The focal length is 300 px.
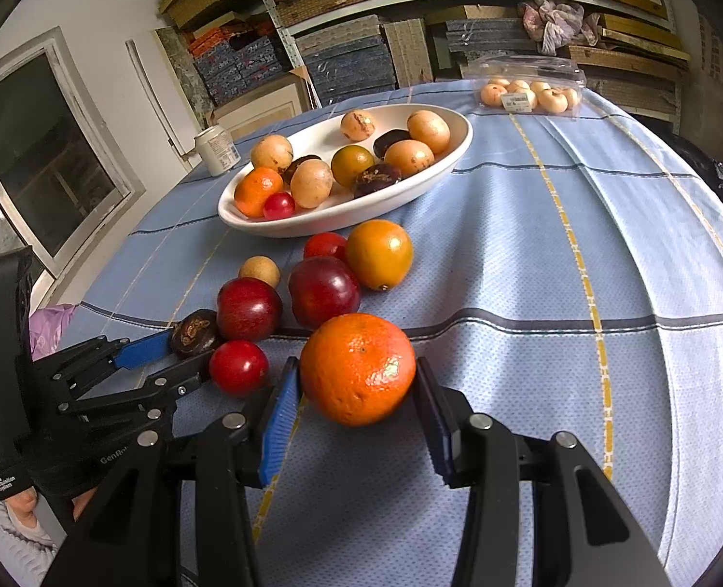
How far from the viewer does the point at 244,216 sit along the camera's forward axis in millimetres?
255

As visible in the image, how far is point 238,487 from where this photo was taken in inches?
2.11

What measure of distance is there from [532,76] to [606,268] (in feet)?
1.190

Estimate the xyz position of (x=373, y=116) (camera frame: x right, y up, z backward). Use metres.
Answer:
(0.016, 0.223, -0.325)

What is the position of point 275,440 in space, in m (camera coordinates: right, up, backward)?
(-0.025, -0.042, -0.075)

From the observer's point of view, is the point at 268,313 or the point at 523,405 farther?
the point at 268,313

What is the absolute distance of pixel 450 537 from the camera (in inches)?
3.09

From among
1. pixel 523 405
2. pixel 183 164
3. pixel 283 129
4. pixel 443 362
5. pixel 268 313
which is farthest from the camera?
pixel 183 164

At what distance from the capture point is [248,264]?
19.1 centimetres

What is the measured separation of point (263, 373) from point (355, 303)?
6.0cm

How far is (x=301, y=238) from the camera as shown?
23.0 centimetres

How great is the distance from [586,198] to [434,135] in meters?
0.137

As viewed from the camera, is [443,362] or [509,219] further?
[509,219]

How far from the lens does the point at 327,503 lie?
0.103 meters

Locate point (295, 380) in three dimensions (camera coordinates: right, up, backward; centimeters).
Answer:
(-2.5, -3.3, -10.7)

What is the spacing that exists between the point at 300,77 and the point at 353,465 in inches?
56.44

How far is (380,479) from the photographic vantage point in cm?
10.4

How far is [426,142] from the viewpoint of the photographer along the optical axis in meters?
0.228

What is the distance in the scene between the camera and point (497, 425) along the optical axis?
7.4cm

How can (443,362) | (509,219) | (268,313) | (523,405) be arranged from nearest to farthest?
(523,405), (443,362), (268,313), (509,219)

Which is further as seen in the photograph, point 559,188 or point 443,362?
point 559,188

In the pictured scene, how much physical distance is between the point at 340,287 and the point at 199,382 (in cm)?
9.9

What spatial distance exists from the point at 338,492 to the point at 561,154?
12.52 inches
